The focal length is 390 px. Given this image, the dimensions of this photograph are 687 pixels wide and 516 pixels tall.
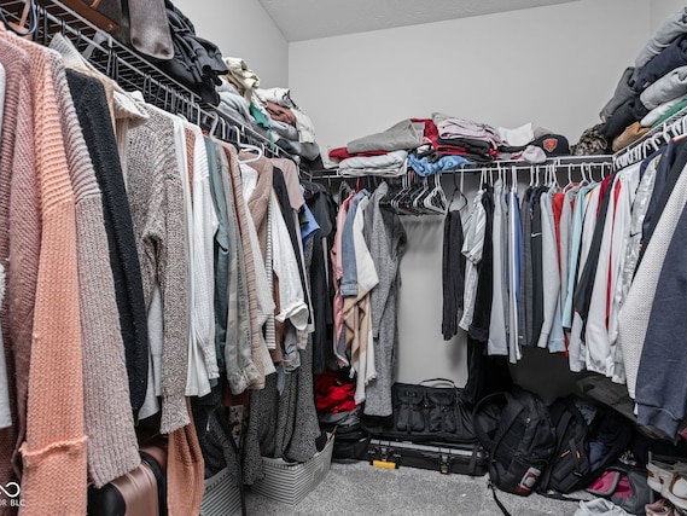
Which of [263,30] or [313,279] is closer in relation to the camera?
[313,279]

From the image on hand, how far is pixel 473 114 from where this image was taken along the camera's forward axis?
2.44m

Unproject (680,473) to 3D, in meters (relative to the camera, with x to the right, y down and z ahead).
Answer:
(1.25, 0.80, 1.39)

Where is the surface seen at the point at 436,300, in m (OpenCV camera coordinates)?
(0.60, 0.27, 2.45)

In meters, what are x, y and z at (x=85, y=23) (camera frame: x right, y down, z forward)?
(-0.61, -0.55, 0.93)

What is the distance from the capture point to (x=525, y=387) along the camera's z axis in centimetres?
228

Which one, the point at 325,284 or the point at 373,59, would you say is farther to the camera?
the point at 373,59

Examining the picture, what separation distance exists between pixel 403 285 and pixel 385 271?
45 centimetres

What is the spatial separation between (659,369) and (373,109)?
2.23 metres

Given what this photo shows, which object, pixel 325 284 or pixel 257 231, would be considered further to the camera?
pixel 325 284

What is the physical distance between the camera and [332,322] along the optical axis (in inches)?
75.9

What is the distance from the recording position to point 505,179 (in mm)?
2265

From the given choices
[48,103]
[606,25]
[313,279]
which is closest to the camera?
[48,103]

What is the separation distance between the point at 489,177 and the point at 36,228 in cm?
219

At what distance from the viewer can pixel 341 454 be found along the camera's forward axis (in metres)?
2.12

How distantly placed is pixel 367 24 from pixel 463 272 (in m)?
1.79

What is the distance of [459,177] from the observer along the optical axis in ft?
7.74

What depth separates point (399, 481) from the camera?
6.35 feet

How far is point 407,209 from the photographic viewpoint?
7.15 ft

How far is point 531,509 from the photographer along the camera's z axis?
173 centimetres

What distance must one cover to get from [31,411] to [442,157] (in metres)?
1.98

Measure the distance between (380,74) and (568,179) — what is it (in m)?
1.38

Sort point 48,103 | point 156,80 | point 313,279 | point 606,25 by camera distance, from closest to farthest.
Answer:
1. point 48,103
2. point 156,80
3. point 313,279
4. point 606,25
